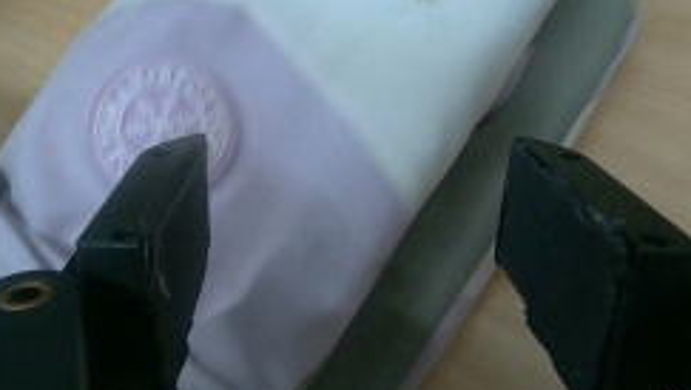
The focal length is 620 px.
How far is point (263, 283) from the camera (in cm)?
10.9
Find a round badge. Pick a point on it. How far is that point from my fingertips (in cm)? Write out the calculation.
Where the fingertips would meet: at (343, 192), depth ~ 11.2 cm
Round badge: at (163, 103), depth ~ 12.5 cm
Ahead = object depth - fingertip depth = 12.5 - 11.2 = 1.3 cm
Right of the fingertips ~ -3.5 cm
Down from the fingertips ~ -1.7 cm
Distance = sqrt(ahead**2 + right**2 + down**2) = sqrt(1.3**2 + (-3.5)**2 + (-1.7)**2) = 4.1 cm
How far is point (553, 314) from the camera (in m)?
0.08
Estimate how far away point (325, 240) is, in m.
0.11
